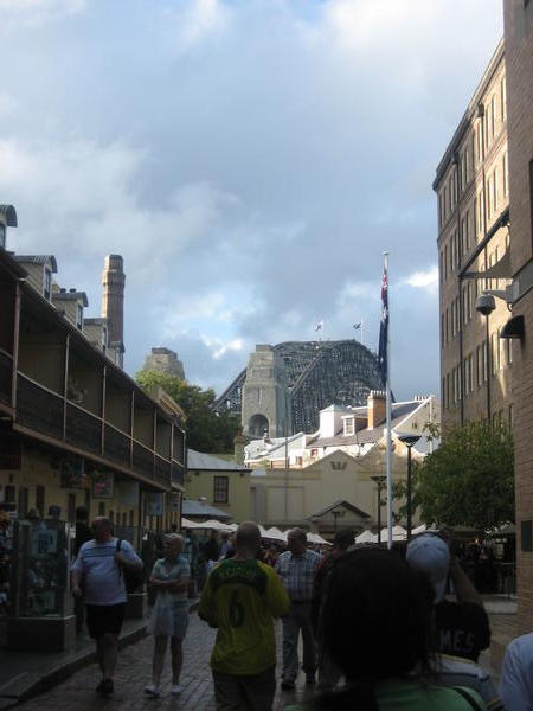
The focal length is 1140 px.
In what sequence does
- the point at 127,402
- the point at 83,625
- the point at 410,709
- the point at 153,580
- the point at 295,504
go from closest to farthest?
the point at 410,709, the point at 153,580, the point at 83,625, the point at 127,402, the point at 295,504

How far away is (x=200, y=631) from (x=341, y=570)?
20.5m

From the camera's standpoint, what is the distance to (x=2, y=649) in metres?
14.4

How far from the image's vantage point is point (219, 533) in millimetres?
43156

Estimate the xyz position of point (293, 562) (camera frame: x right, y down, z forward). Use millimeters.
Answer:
(314, 2434, 13469)

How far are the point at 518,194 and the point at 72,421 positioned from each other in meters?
13.5

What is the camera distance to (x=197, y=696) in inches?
491

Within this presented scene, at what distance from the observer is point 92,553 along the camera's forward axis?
12383mm

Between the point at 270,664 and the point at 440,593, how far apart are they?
3.14 meters

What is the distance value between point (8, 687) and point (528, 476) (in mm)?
7662

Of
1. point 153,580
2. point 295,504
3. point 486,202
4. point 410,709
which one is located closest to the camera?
point 410,709

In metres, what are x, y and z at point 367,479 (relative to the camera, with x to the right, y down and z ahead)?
(6.96, 8.51, 78.62)

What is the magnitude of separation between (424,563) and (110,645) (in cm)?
749

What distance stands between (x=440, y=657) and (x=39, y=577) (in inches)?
467

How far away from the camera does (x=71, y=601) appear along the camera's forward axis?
15828 millimetres

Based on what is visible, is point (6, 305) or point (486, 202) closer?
point (6, 305)

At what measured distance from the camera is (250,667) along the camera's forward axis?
8062 millimetres

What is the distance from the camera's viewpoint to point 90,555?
12.4 metres

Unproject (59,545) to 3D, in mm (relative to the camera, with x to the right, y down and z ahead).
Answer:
(-2715, 2498, 15023)

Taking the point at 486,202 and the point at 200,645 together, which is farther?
the point at 486,202

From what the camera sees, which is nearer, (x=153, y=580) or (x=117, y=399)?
(x=153, y=580)

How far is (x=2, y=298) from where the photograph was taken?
20625mm

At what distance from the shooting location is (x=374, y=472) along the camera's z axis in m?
78.6
